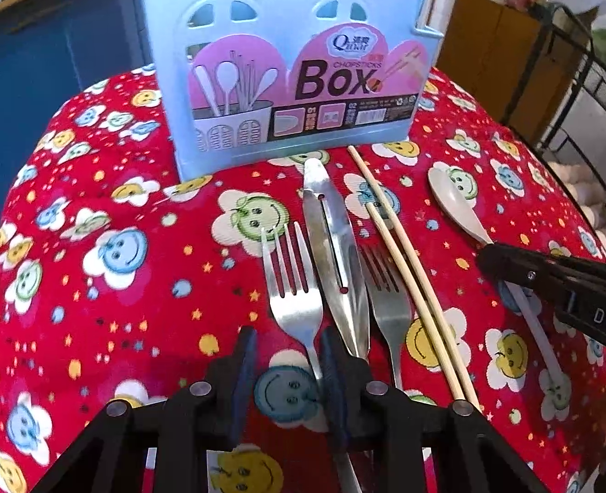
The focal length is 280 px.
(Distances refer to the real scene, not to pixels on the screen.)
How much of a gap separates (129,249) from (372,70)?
6.76 inches

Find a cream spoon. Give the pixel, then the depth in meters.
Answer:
(458, 204), 0.170 meters

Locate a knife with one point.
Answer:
(334, 249)

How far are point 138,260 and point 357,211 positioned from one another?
0.121m

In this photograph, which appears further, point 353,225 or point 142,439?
point 353,225

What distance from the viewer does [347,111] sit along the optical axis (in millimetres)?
168

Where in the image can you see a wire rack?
[572,84]

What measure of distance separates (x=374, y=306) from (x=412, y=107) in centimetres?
16.2

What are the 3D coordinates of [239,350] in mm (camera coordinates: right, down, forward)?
(-23, 38, 97)

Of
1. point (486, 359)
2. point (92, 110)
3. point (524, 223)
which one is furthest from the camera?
point (92, 110)

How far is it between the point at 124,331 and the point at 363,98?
0.631ft

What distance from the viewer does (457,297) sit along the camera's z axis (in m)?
0.137

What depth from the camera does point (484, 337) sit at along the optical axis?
0.406ft

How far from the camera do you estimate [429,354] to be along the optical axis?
11.9 centimetres

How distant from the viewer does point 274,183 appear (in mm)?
156

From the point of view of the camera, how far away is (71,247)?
0.411 feet

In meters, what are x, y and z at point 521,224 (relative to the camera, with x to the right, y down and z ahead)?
(0.170, -0.019, 0.172)

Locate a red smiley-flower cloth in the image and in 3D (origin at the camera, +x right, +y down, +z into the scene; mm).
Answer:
[114,246], at (-99, -1, 125)

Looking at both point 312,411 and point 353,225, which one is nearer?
point 312,411

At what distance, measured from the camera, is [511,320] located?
129 mm

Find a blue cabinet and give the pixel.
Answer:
(22, 84)

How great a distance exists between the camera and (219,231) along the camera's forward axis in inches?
5.44

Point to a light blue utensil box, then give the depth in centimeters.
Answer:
(293,61), 12.4 centimeters
